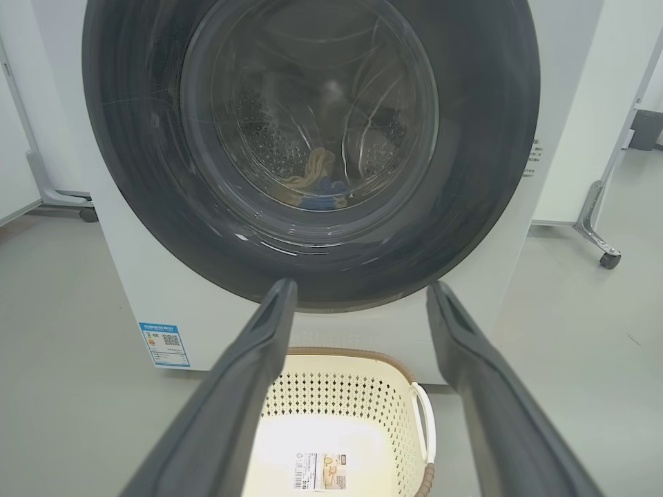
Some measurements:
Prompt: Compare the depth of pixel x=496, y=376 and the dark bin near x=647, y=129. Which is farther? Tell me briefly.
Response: Probably the dark bin near x=647, y=129.

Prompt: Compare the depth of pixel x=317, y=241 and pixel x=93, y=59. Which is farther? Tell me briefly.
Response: Probably pixel x=317, y=241.

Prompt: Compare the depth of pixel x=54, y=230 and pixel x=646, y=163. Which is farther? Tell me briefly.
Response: Probably pixel x=646, y=163.

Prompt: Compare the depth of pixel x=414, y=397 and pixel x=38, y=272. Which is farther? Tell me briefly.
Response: Probably pixel x=38, y=272.

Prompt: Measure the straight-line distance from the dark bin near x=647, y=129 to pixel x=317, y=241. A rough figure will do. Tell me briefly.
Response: 3.47 m

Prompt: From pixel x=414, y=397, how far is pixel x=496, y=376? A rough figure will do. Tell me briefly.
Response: The distance is about 0.45 m.

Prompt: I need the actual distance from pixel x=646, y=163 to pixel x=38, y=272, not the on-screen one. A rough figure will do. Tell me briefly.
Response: Looks like 3.40 m.

